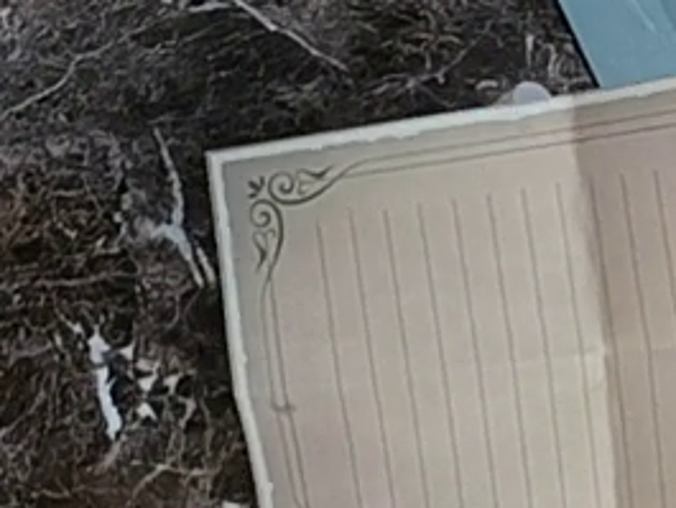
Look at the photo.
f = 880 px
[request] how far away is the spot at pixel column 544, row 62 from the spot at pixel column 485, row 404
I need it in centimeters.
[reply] 26.9
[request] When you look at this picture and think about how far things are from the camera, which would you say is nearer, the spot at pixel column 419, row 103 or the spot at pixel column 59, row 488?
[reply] spot at pixel column 59, row 488
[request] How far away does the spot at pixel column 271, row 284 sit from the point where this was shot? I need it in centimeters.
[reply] 30.2
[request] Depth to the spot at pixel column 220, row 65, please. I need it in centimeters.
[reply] 38.7
